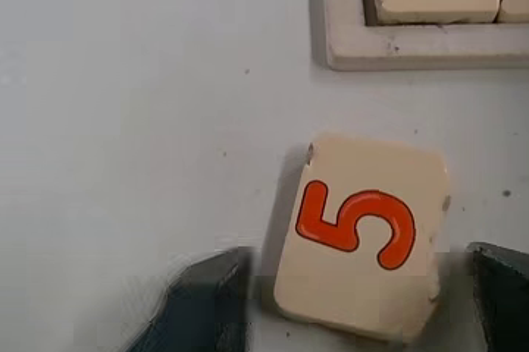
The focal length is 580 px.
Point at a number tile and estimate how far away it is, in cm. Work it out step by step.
Location: (356, 272)
Edge pixels: (345, 331), (390, 142)
Span in pixels = sqrt((390 - 345)^2 + (331 - 142)^2) = 194 px
Real span: about 3.6 cm
Distance = focal length * real span / span in pixels = 580 * 3.6 / 194 = 10.8 cm
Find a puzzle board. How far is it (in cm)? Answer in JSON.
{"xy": [359, 43], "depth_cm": 12.2}
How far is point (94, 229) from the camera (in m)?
0.107
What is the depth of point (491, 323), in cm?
8.8
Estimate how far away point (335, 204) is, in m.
0.105
